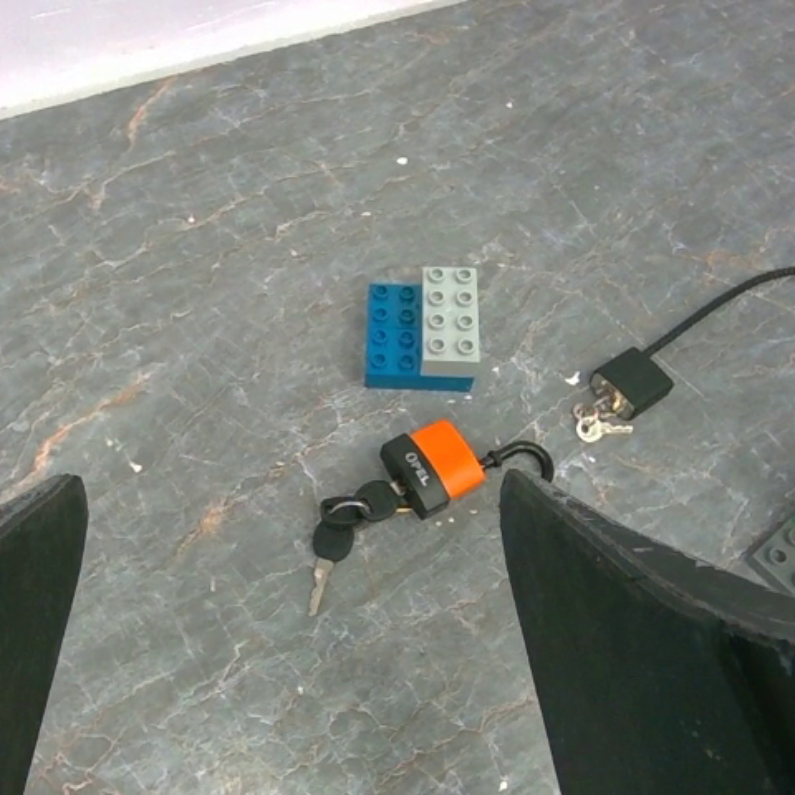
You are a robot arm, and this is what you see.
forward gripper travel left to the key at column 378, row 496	13 centimeters
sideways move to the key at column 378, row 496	5 centimeters right
